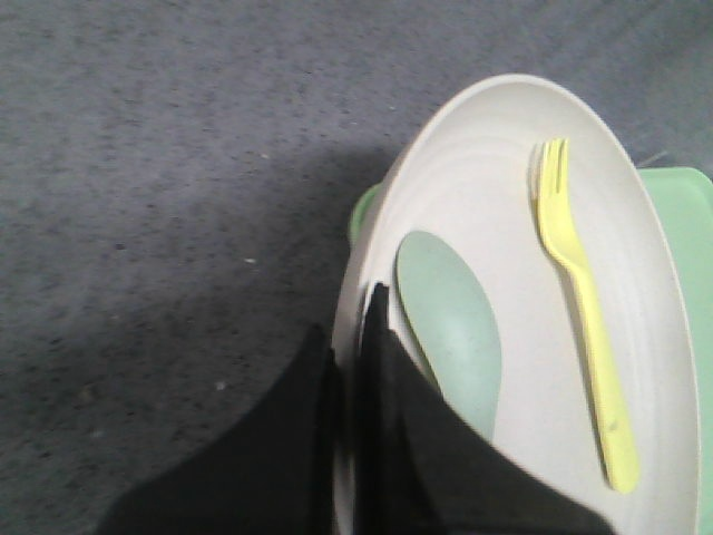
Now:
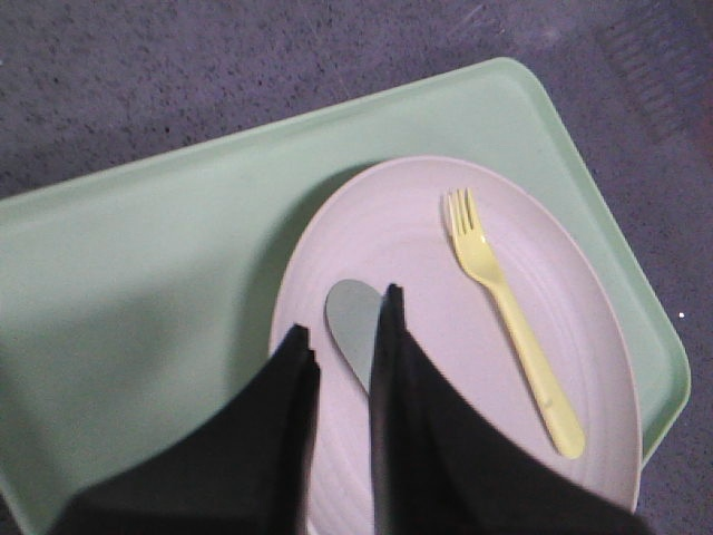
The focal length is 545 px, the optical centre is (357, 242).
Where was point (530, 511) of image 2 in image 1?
on the gripper
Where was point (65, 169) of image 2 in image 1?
hidden
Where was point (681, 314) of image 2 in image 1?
out of view
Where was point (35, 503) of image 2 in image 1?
hidden
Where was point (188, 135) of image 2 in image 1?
hidden
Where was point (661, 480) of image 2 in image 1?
out of view
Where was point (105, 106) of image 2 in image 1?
hidden
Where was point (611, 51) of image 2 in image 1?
out of view
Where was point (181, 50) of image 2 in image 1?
hidden
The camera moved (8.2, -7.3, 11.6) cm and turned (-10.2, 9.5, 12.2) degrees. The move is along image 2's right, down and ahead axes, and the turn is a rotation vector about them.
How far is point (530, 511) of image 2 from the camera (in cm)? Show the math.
In image 1: it moves with the camera, so can't triangulate
Estimated depth ≈ 6.1 cm
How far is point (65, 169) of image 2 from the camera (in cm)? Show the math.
In image 1: hidden, so can't triangulate
Estimated depth ≈ 22.4 cm
